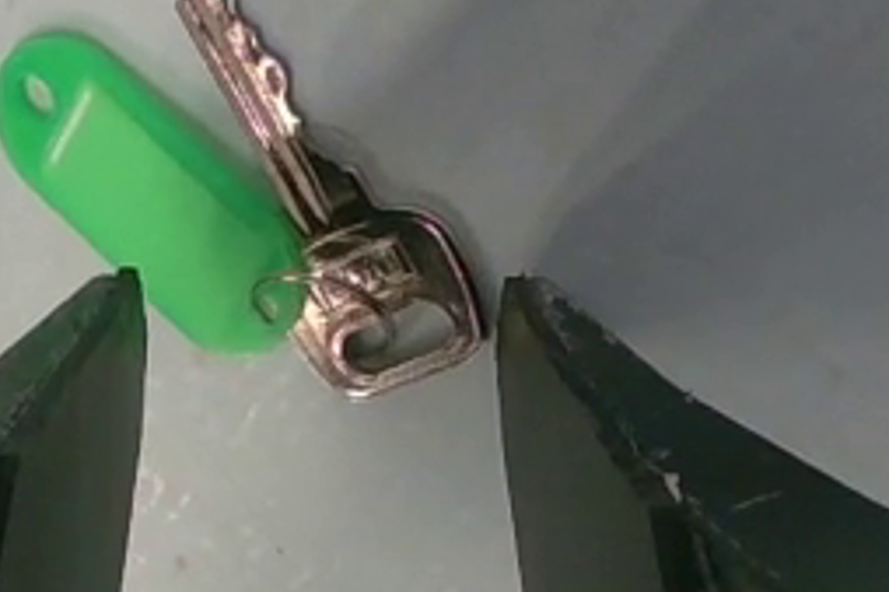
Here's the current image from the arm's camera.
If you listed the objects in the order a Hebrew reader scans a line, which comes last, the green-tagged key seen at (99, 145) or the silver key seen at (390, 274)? the green-tagged key
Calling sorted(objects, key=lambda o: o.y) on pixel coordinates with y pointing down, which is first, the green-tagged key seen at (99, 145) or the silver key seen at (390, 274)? the green-tagged key
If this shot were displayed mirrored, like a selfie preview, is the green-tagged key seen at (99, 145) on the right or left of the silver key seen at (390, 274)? right
